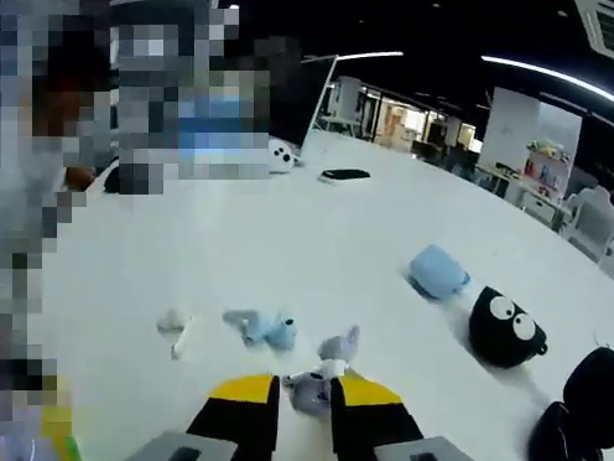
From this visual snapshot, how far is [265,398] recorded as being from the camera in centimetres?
7.6

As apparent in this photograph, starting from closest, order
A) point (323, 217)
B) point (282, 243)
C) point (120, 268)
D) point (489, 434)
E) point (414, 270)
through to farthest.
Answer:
1. point (489, 434)
2. point (120, 268)
3. point (414, 270)
4. point (282, 243)
5. point (323, 217)

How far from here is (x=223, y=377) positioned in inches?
4.70

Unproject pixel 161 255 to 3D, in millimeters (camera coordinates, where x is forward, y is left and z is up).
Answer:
(208, 130, -21)

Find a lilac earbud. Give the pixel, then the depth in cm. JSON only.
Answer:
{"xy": [310, 388], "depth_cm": 11.5}

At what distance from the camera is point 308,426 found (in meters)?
0.10

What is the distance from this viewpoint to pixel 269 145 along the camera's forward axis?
18.64 inches

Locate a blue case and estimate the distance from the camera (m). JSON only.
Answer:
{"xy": [438, 270], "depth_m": 0.206}

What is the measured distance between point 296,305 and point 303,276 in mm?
35

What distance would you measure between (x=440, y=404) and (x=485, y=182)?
13.834 feet

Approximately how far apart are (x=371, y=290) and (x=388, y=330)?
1.72 inches

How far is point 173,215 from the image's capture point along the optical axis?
28.1 centimetres

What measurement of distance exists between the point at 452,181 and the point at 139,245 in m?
0.87

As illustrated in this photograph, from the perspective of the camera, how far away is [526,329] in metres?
0.13

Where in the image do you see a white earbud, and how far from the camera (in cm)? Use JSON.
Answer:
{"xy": [178, 327], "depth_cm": 14.2}

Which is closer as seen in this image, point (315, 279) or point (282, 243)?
point (315, 279)

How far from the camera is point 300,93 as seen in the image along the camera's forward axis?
1.832 ft

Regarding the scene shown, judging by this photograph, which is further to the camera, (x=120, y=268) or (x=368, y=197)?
(x=368, y=197)

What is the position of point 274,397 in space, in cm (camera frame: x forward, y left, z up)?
(7.9, 1.2, -5.9)

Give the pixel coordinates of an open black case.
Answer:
[586,423]

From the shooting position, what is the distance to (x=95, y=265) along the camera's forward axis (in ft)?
0.58
